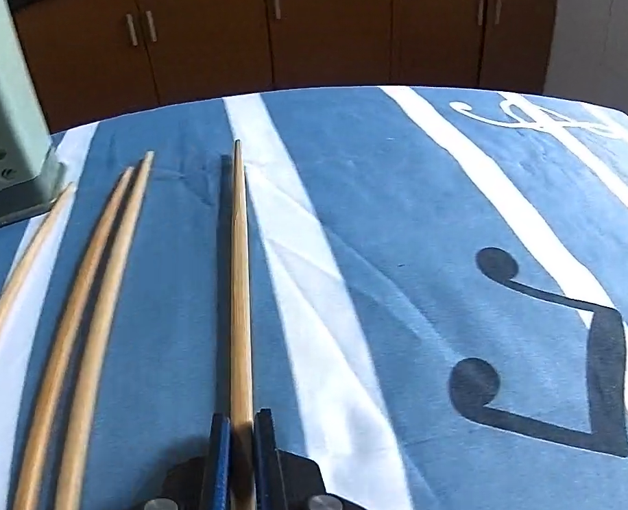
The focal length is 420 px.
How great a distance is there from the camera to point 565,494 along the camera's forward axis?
0.345 feet

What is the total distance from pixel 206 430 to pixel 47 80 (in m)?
1.37

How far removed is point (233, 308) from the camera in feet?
0.51

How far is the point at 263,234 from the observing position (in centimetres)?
19.3

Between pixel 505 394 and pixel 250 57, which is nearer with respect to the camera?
pixel 505 394

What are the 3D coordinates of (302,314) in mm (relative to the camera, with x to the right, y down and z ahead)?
(-4, 22, 158)

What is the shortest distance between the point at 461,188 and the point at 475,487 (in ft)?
0.54

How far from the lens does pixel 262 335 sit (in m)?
0.15

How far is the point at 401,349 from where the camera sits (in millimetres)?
147

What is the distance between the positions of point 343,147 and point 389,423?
6.98 inches

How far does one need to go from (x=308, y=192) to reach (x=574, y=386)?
155 mm

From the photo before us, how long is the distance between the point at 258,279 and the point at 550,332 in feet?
0.41

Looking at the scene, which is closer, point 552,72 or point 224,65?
point 224,65

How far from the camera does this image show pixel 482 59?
140.4cm

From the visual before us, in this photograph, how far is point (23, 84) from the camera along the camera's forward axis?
18.4 cm

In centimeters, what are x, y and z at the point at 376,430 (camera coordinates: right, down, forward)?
(2.1, 5.4, 12.3)

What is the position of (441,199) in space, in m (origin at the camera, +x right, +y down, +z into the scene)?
(0.069, -0.031, 0.219)

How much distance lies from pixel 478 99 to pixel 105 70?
3.857 feet

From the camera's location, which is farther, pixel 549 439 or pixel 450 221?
pixel 450 221

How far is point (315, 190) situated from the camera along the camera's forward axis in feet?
0.72

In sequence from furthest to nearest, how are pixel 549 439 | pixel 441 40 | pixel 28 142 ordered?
pixel 441 40 → pixel 28 142 → pixel 549 439

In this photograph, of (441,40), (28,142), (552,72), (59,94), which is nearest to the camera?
(28,142)

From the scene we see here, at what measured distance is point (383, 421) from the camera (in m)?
0.13
